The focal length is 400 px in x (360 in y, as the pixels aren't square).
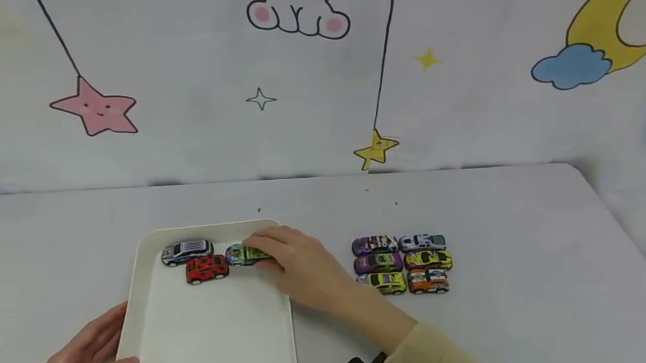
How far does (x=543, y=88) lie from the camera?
0.564m

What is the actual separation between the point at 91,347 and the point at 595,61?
0.722 m

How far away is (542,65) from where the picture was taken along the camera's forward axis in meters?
0.537

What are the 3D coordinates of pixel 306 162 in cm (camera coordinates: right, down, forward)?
(-2.6, -3.3, 64.3)

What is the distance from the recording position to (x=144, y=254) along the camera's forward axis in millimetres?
520

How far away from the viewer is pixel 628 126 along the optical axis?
591 millimetres

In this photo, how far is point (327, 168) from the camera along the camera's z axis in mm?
656

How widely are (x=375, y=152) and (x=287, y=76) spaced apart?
0.206 m

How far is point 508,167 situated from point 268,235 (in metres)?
0.462

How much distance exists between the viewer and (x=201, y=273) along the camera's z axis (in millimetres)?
524

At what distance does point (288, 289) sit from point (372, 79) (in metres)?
0.316

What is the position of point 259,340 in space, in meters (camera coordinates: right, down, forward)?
(-0.074, 0.208, 0.476)

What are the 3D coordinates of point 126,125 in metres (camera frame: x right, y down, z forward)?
(-0.266, -0.084, 0.569)

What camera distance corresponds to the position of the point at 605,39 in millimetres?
503

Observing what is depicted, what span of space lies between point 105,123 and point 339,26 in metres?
0.342

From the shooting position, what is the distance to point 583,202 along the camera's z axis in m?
0.679

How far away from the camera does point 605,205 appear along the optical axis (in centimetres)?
64.4

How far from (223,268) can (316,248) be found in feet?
0.482
